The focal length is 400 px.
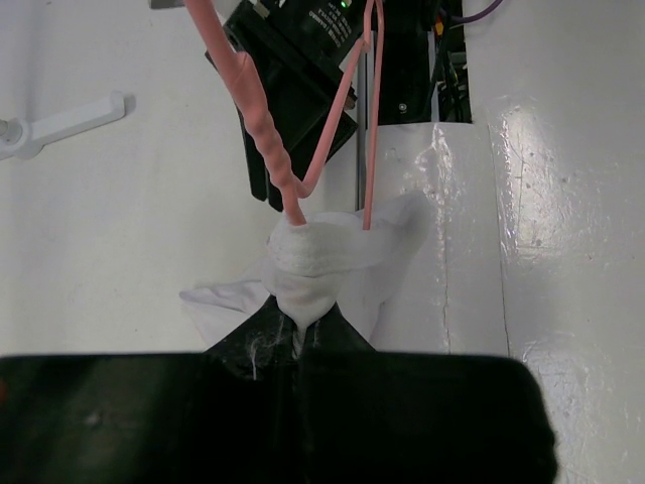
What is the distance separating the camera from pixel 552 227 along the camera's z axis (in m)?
0.433

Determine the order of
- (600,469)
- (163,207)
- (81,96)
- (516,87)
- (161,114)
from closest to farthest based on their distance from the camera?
(600,469) < (516,87) < (163,207) < (161,114) < (81,96)

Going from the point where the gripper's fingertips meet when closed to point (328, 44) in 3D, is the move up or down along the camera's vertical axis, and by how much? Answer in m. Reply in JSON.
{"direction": "up", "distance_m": 0.149}

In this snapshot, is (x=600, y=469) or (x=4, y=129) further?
(x=4, y=129)

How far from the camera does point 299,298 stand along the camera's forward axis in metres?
0.110

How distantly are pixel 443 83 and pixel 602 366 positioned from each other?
36.7 centimetres

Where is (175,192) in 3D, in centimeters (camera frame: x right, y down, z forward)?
(-20.1, -7.3, 54.1)

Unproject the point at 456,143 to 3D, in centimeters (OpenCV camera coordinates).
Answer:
(16.1, -12.3, 47.6)

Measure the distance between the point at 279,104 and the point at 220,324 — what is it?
311mm

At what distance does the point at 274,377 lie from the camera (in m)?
0.067

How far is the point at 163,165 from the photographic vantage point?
554 mm

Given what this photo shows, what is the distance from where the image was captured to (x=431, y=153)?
1.566ft

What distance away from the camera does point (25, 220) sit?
58.3 cm

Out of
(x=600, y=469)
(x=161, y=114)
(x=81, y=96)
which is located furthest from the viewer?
(x=81, y=96)

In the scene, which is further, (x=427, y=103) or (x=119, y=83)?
(x=119, y=83)

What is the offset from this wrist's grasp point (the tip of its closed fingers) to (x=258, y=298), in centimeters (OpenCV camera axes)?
(-7.1, 4.8, 32.9)

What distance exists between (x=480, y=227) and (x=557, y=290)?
0.104 m

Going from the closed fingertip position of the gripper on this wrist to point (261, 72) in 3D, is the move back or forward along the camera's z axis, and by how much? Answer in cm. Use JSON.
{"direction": "forward", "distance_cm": 9.2}

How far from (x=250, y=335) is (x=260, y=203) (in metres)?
0.429

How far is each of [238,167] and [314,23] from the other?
0.298 m

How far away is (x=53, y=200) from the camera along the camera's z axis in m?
0.581

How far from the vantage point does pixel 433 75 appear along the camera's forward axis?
0.494 m

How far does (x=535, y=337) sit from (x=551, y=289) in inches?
2.12

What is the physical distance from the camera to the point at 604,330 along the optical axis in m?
0.400

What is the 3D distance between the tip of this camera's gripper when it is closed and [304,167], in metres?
0.143

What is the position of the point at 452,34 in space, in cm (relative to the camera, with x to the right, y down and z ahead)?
(16.9, -27.5, 51.3)

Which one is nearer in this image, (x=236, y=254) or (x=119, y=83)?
(x=236, y=254)
